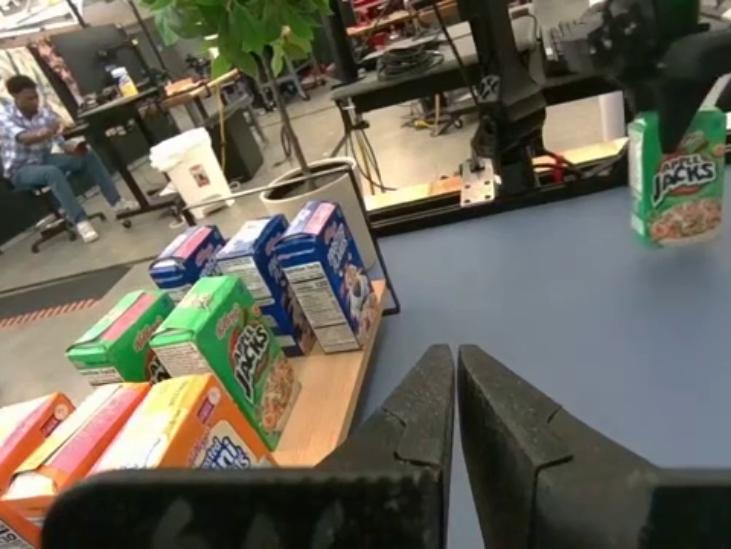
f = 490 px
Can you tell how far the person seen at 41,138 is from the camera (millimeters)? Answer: 3777 mm.
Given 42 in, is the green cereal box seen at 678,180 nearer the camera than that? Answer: Yes.
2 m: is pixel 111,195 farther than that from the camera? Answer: Yes.
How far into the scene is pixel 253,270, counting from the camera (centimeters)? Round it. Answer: 43 cm.
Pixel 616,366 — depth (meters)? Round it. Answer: 0.39 m.
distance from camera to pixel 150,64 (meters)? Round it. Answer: 3.92 m.
